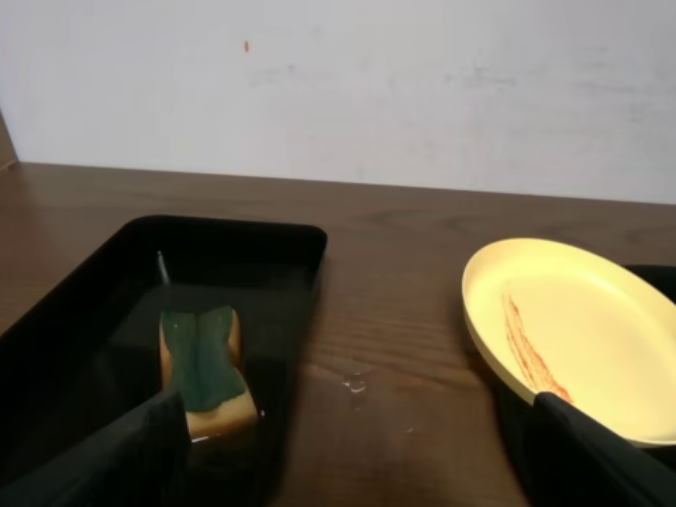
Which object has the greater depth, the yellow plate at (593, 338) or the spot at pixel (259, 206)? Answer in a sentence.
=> Comparing how far the yellow plate at (593, 338) and the spot at pixel (259, 206) are from the camera, the farther is the spot at pixel (259, 206).
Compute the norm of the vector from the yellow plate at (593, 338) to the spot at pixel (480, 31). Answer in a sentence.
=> The actual distance between the yellow plate at (593, 338) and the spot at pixel (480, 31) is close to 35.6 centimetres.
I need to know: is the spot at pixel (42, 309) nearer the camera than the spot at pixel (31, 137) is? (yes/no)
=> yes
